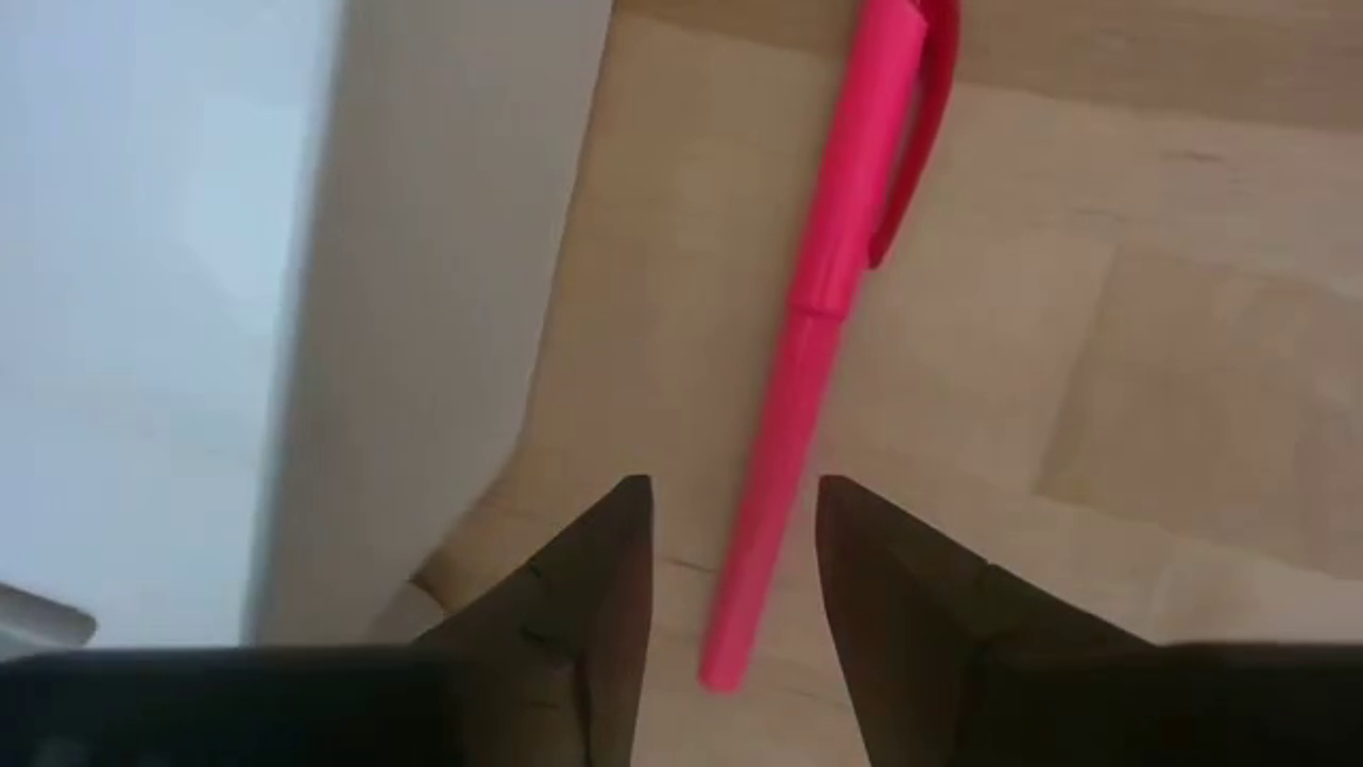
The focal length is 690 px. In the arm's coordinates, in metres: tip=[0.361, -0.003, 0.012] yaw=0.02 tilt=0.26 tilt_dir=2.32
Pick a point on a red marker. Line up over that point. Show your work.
Red marker: pixel (820, 352)
Going straight down, the gripper lands at: (754, 470)
Gap right in the picture ≈ 0.011 m
Gap up in the picture ≈ 0.023 m
Picture right, in the arm's axes = (cos(yaw), sin(yaw)) = (cos(0.02), sin(0.02)) = (1.000, 0.020)
Picture up, in the arm's axes = (-sin(yaw), cos(yaw)) = (-0.020, 1.000)
Move = gap right * picture right + gap up * picture up = 0.011 * (1.000, 0.020) + 0.023 * (-0.020, 1.000) = (0.011, 0.023) m
Target = tip + move = (0.361, -0.003) + (0.011, 0.023) = (0.372, 0.020) m
Distance to move = sqrt(0.011^2 + 0.023^2) = 0.025 m
Already lined up (within 0.02 m)? 0.025 >= 0.02, so no
